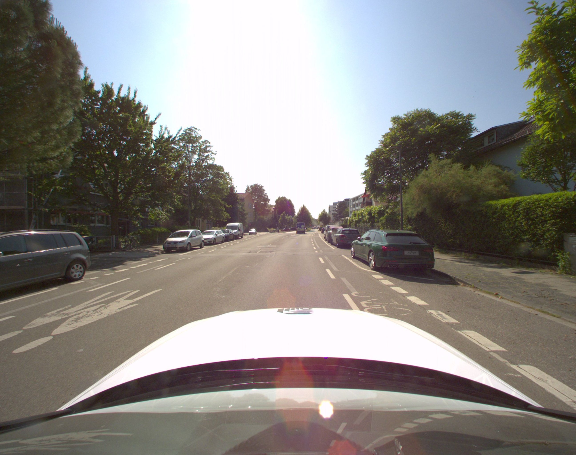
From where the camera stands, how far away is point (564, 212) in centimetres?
626

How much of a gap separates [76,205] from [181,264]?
1530 cm

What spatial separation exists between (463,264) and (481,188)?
13.7 ft

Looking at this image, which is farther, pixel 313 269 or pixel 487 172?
pixel 487 172

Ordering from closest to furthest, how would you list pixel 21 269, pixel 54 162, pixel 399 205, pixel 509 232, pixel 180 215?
pixel 21 269 < pixel 509 232 < pixel 54 162 < pixel 399 205 < pixel 180 215

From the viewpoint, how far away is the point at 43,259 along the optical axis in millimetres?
5995

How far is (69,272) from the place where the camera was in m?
6.72

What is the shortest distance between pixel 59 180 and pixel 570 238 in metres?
22.6

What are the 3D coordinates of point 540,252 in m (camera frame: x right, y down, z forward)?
(7.76, 0.80, 6.74)

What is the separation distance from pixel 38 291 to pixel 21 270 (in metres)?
0.64

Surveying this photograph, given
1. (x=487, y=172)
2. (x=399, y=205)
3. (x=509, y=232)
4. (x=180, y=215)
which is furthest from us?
(x=180, y=215)

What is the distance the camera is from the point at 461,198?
370 inches

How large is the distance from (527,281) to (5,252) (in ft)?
41.7

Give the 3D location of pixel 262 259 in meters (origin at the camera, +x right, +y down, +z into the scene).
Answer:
(-1.39, 1.52, 10.08)

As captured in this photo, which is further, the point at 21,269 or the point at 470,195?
the point at 470,195

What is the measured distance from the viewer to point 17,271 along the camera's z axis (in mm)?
5359

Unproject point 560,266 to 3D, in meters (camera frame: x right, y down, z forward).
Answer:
(7.63, 1.13, 6.12)

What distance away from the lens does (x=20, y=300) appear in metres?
4.89

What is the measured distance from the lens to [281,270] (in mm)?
7413

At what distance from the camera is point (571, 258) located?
5.99m

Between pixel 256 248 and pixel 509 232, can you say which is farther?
pixel 256 248

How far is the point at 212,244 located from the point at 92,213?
407 inches

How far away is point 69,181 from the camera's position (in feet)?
47.9
